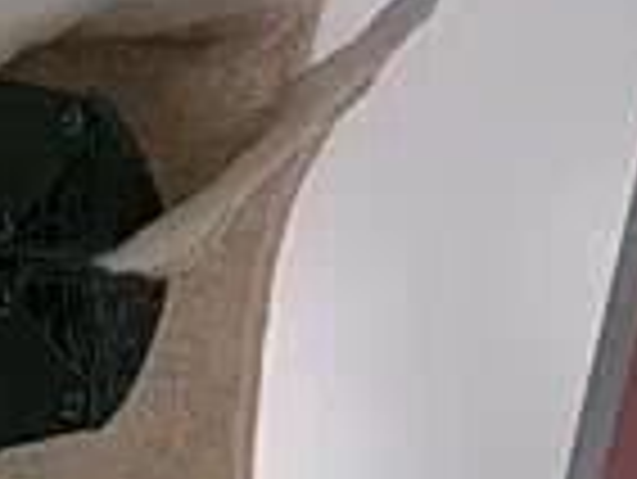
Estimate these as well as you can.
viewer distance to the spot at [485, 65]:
36.8 cm.
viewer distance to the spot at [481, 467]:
46.5 cm.
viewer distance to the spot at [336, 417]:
38.7 cm.
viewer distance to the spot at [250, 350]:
32.8 cm.
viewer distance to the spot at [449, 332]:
41.4 cm.
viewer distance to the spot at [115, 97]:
28.2 cm.
